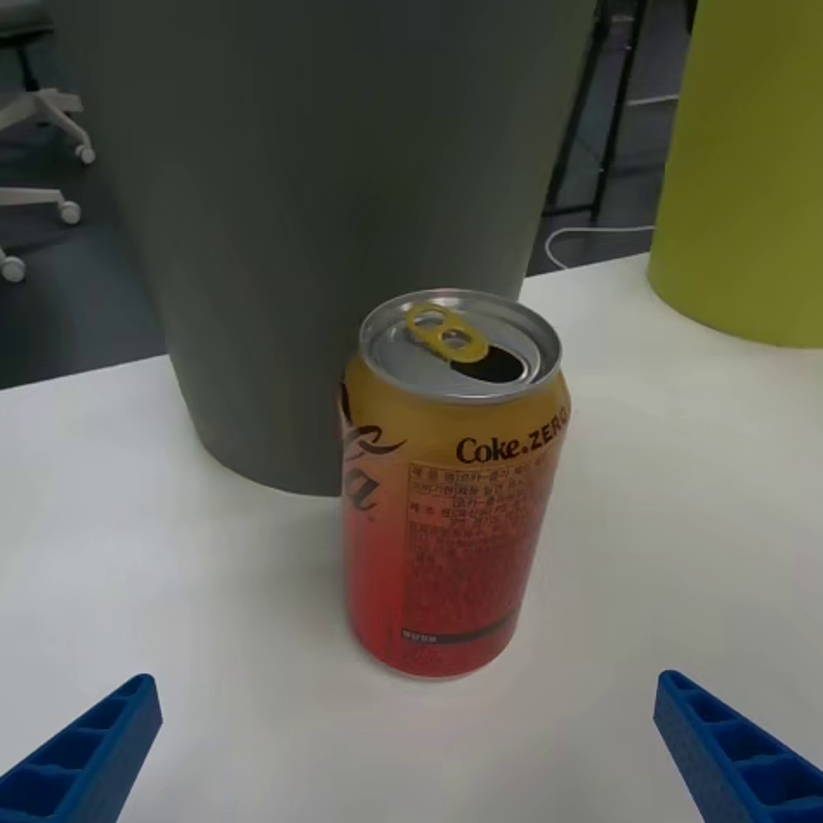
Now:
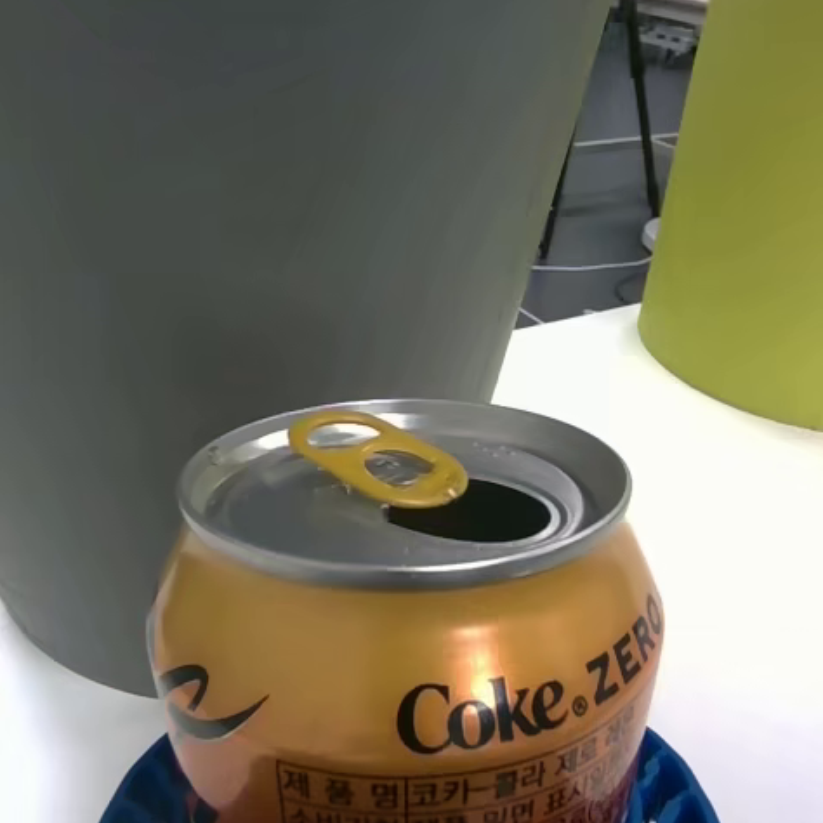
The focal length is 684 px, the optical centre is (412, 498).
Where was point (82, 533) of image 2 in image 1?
[274, 373]
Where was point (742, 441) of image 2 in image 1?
[719, 355]
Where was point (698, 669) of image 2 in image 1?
[659, 494]
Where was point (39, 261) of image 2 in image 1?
[285, 209]
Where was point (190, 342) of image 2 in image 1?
[352, 253]
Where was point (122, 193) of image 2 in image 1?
[331, 176]
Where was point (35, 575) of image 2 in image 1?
[237, 406]
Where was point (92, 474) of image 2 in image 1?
[288, 332]
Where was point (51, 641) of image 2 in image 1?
[234, 460]
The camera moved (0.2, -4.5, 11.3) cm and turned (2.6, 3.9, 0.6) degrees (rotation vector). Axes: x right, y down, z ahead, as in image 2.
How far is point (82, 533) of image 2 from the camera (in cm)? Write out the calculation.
Match in image 1: (274, 373)
Lens distortion: small
Without the rotation = (274, 373) rotated by (-2.6, -3.9, -0.6) degrees = (225, 405)
Disparity in x = 225 − 82 = 143 px
Pixels from centre = 225 − 412 = -187 px
Depth = (focal length × move right − pixels from centre × move ahead) ÷ disparity = (684 × 0.2 − (-187) × 11.3) ÷ 143 = (136.8 − (-2113.1)) ÷ 143 = 2249.9 ÷ 143 = 15.7 cm
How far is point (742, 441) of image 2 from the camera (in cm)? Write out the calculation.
Match in image 1: (719, 355)
Lens distortion: small
Without the rotation = (719, 355) rotated by (-2.6, -3.9, -0.6) degrees = (661, 388)
Disparity in x = 661 − 742 = -81 px
Pixels from centre = 661 − 412 = 249 px
Depth = (focal length × move right − pixels from centre × move ahead) ÷ disparity = (684 × 0.2 − 249 × 11.3) ÷ (-81) = (136.8 − 2813.7) ÷ (-81) = -2676.9 ÷ (-81) = 33.0 cm
